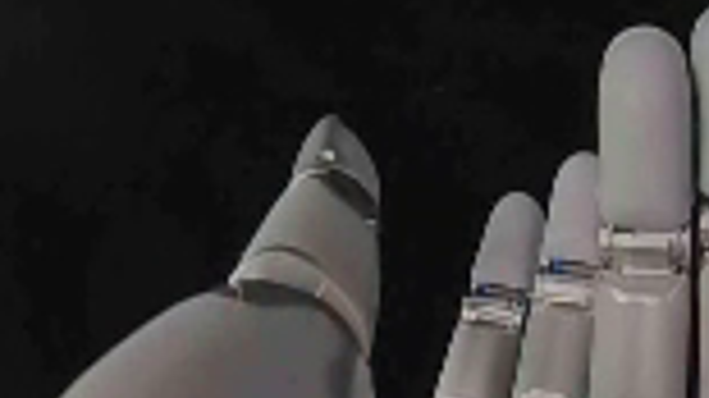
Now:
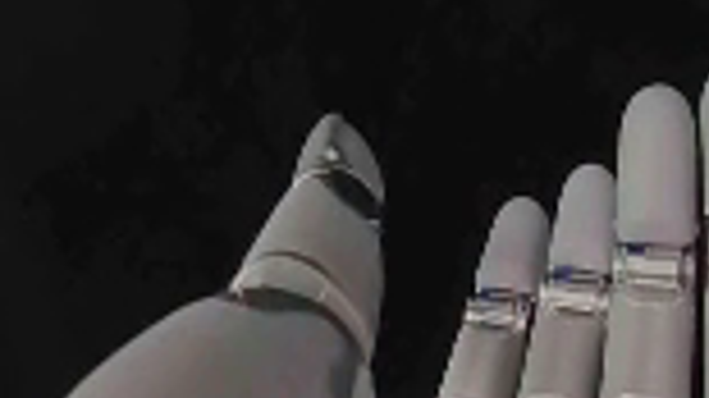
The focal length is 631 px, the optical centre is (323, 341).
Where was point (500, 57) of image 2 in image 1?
[478, 184]
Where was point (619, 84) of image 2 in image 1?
hidden
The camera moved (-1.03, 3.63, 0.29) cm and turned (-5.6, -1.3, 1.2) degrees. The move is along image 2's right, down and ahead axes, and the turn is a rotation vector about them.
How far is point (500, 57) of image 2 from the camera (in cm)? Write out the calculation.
Match in image 1: (478, 184)
Lens distortion: too large to triangulate
Depth by eye: about 55.0 cm
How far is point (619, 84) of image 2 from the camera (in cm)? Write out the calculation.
Match in image 1: hidden, so can't triangulate
Depth by eye: about 52.1 cm
